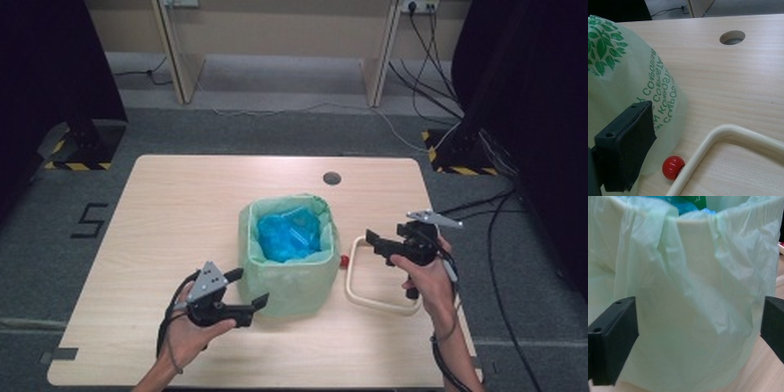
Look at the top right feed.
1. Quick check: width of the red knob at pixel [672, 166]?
2.0 cm
